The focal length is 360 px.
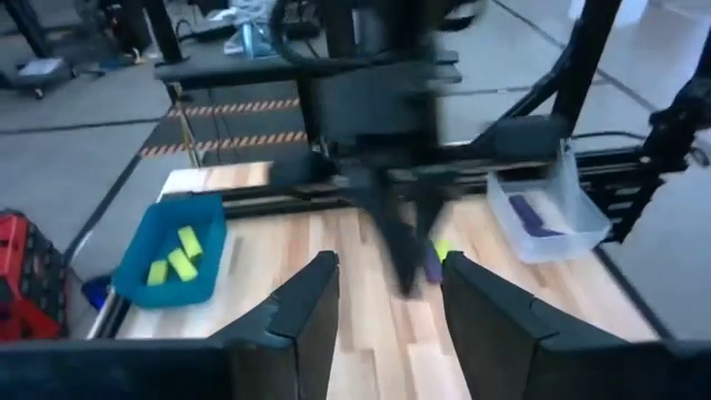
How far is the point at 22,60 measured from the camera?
3.733 metres

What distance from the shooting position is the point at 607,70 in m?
2.975

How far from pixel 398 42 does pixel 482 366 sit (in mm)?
175

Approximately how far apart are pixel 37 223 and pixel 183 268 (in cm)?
207.7

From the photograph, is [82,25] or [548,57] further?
[82,25]

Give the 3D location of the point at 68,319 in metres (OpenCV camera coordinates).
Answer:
(-1.213, 0.484, 1.486)

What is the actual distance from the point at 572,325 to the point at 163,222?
2.270ft

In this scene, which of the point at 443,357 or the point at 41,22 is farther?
the point at 41,22

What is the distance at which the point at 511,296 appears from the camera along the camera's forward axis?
0.075m

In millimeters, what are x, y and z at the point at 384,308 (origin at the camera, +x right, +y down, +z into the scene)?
(38, 150, 513)

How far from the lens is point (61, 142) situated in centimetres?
268.0

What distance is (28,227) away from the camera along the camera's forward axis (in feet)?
4.922

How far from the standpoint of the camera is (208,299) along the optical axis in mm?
542

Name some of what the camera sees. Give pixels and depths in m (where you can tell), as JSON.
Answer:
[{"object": "blue tray", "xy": [178, 256], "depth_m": 0.594}, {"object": "clear tray", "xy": [544, 211]}]

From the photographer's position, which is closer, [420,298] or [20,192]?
[420,298]

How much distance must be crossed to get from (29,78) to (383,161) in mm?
4669

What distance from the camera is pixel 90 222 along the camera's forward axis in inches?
77.39

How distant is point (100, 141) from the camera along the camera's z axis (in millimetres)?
2659
